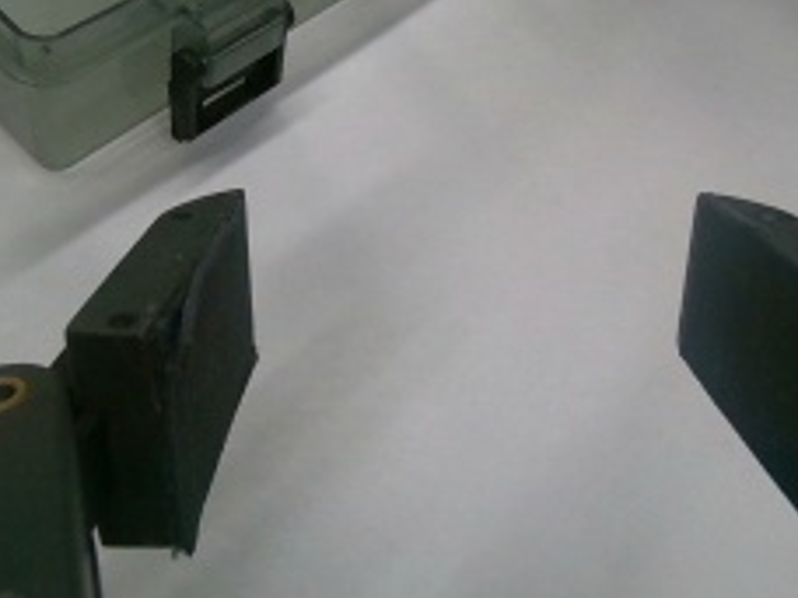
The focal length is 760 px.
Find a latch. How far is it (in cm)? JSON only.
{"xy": [236, 22], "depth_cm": 14.0}
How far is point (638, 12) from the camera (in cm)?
23.1
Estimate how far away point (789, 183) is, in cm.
21.5
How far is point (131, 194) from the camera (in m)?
0.153
